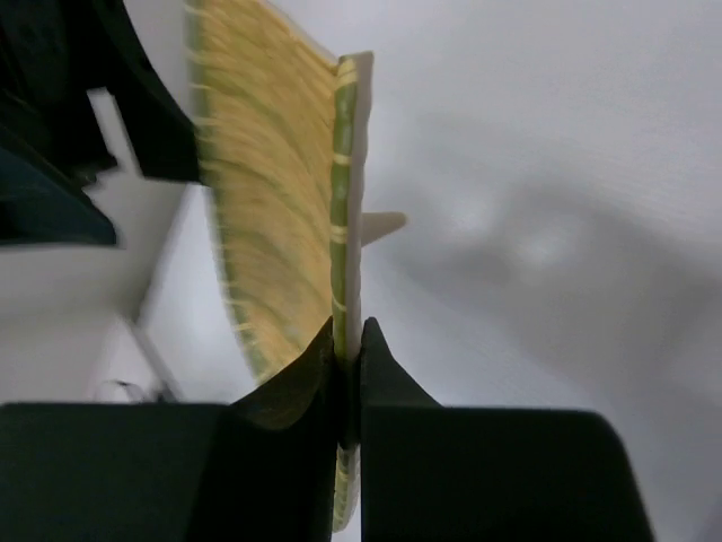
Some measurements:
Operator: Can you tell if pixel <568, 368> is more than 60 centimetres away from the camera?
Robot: No.
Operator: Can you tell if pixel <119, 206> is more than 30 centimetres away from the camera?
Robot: Yes.
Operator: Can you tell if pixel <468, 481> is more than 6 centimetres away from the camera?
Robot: No.
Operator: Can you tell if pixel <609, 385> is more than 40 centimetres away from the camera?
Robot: No.
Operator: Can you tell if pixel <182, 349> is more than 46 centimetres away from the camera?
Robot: Yes.
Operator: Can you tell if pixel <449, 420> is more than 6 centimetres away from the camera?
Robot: No.
